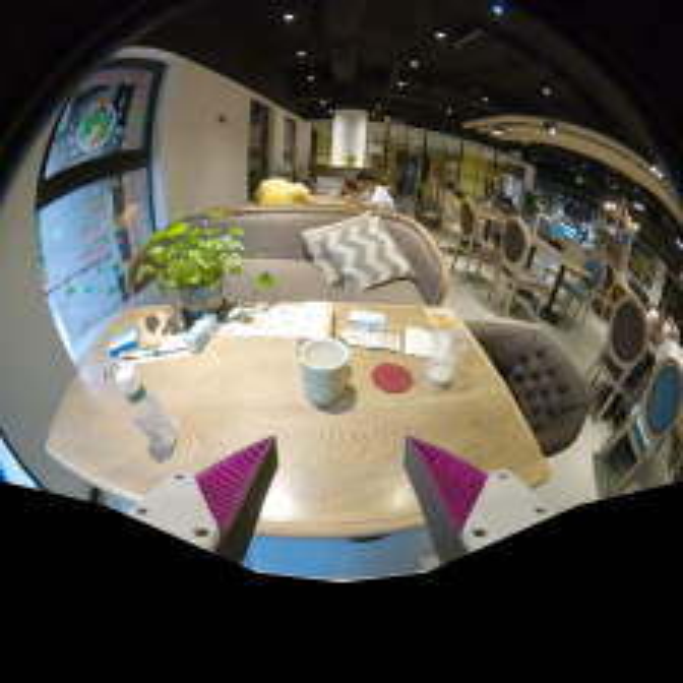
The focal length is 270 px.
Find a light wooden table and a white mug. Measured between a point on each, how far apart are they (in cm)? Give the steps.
Light wooden table: at (291, 443), depth: about 41.9 cm
White mug: at (324, 373), depth: about 43.5 cm
Difference in the image plane: about 13.2 cm
Depth difference = 43.5 - 41.9 = 1.6 cm
Straight-line distance = sqrt(difference in the image plane^2 + depth difference^2) = sqrt(13.2^2 + 1.6^2) = 13.3 cm
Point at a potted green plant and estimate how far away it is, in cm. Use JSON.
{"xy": [193, 263], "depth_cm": 56.0}
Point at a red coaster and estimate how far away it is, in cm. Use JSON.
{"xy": [391, 379], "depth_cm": 55.6}
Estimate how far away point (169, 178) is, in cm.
137.2
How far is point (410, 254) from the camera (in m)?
1.44
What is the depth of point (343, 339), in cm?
65.2
